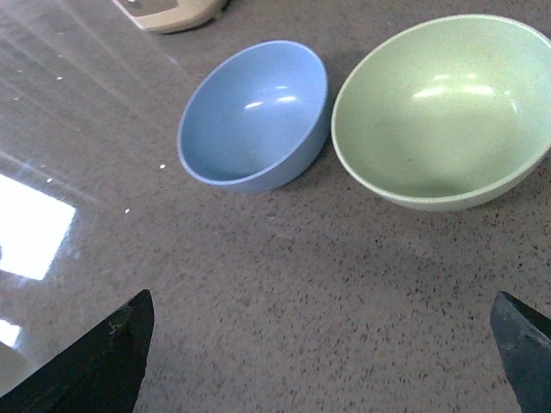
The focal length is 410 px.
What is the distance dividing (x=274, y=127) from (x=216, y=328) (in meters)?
0.175

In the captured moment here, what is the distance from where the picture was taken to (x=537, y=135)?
0.769 ft

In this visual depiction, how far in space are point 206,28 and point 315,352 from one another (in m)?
0.386

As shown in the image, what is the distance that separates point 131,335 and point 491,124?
0.264 m

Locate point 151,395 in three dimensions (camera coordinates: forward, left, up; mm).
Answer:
(314, 95, -146)

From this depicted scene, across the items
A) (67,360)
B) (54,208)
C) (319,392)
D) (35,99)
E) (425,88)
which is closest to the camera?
(67,360)

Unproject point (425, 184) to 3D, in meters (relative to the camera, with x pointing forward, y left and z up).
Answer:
(0.276, -0.101, 0.015)

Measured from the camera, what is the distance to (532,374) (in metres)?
0.084

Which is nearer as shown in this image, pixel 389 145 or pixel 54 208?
pixel 389 145

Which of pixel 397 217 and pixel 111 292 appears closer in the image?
pixel 397 217

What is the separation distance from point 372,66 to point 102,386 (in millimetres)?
260

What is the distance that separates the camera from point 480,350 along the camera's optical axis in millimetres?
224

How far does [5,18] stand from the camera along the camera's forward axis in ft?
2.702

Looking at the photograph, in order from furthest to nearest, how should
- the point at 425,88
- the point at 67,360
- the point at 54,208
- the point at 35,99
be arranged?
the point at 35,99
the point at 54,208
the point at 425,88
the point at 67,360

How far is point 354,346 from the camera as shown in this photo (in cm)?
25.8

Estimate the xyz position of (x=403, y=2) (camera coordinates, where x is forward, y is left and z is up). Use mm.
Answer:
(356, -112, 178)

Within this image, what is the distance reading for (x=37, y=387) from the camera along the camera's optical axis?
0.067 meters

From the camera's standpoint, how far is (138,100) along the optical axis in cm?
48.3

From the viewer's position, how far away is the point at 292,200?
32.5 cm

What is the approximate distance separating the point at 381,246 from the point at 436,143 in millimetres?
81

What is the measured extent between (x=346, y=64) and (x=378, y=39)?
0.034 metres

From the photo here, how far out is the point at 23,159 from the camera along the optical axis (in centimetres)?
56.0

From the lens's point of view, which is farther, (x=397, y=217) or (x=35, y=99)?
(x=35, y=99)
